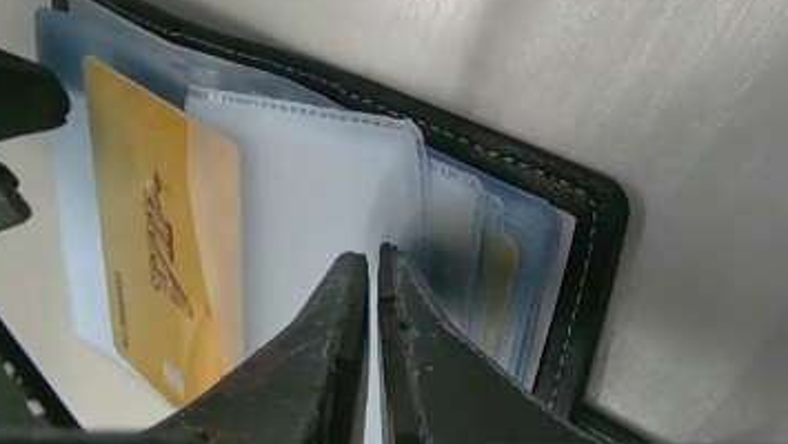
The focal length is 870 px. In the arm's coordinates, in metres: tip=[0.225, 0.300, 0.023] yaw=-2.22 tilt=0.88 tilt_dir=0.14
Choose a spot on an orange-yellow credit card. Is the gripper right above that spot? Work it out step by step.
Orange-yellow credit card: at (167, 172)
Spot straight below the gripper: (423, 246)
Offset right in the picture ≈ -0.054 m
Offset up in the picture ≈ 0.007 m
Picture right, in the arm's axes = (cos(yaw), sin(yaw)) = (cos(-2.22), sin(-2.22)) = (-0.605, -0.797)
Picture up, in the arm's axes = (-sin(yaw), cos(yaw)) = (0.797, -0.605)
Move = offset right · picture right + offset up · picture up = -0.054 · (-0.605, -0.797) + 0.007 · (0.797, -0.605) = (0.038, 0.039) m
New position = tip + move = (0.225, 0.300) + (0.038, 0.039) = (0.263, 0.339) m
Length of the move = √(0.038² + 0.039²) = 0.054 m
Lined up (within 0.02 m)? 0.054 ≥ 0.02, so no
